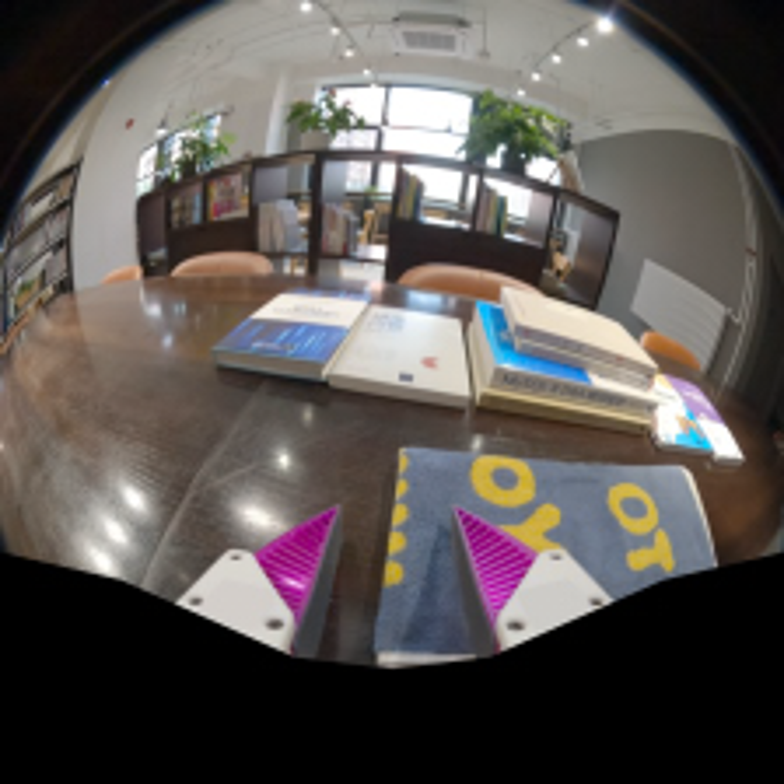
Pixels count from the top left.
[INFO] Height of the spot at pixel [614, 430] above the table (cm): 0.0
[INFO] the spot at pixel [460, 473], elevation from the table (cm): 2.1
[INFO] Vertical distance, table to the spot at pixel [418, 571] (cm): 2.4
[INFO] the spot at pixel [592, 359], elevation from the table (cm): 6.6
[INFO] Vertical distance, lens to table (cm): 19.5
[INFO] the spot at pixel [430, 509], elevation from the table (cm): 2.3
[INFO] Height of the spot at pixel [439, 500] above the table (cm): 2.2
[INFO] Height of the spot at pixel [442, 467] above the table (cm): 2.2
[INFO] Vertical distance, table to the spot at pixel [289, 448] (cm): 0.0
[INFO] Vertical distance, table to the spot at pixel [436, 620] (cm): 2.3
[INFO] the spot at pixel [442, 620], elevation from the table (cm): 2.3
